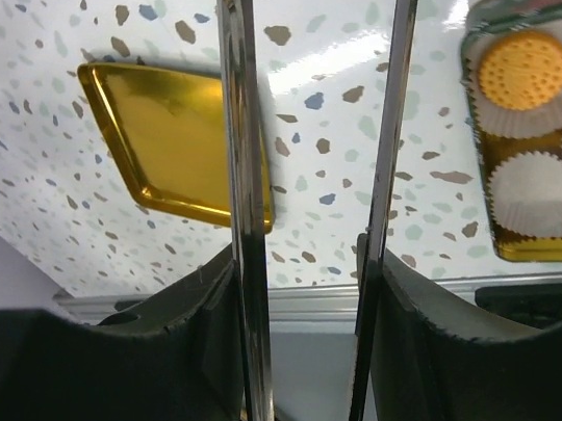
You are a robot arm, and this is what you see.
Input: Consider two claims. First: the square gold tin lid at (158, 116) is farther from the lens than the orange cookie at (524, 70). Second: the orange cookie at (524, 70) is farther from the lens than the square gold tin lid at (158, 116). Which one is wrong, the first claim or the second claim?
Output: the second claim
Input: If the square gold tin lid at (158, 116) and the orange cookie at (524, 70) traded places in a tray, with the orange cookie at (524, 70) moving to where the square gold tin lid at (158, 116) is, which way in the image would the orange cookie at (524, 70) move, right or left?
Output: left
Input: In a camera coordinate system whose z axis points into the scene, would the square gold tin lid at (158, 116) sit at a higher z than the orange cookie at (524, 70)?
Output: yes
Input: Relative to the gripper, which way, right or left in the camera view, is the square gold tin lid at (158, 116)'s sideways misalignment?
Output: left
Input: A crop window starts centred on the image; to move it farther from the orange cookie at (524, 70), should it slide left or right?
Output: left
